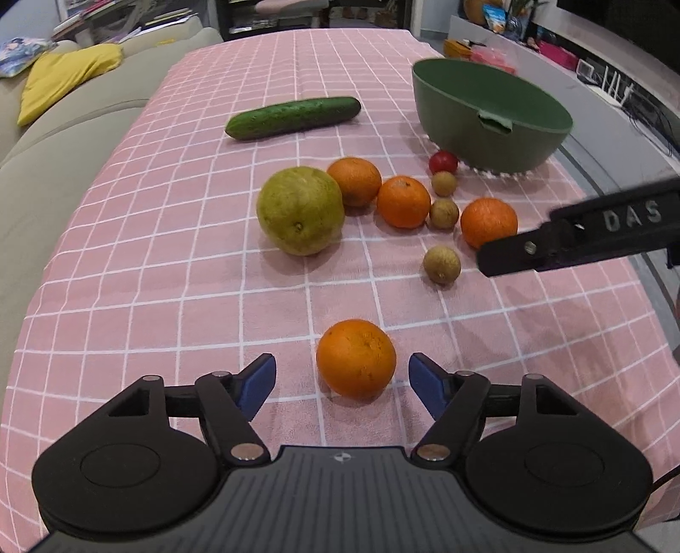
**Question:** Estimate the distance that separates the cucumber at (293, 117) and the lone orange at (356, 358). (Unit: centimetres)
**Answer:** 28.4cm

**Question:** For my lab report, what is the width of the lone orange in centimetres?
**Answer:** 4.6cm

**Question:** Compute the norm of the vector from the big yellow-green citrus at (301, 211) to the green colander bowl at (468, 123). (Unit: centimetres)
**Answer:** 18.1cm

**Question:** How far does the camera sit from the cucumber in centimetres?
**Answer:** 32.2cm

